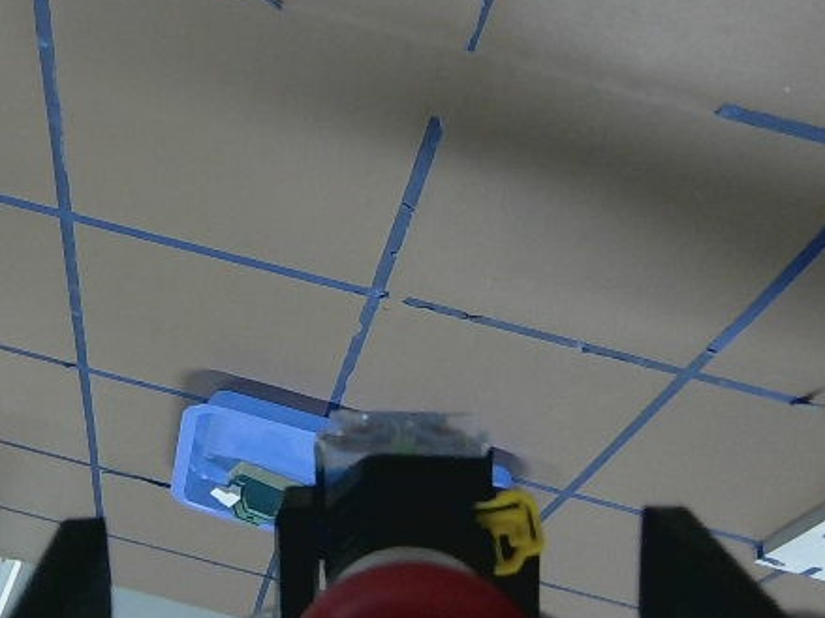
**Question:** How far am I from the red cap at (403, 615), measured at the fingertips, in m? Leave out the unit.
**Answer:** 0.036

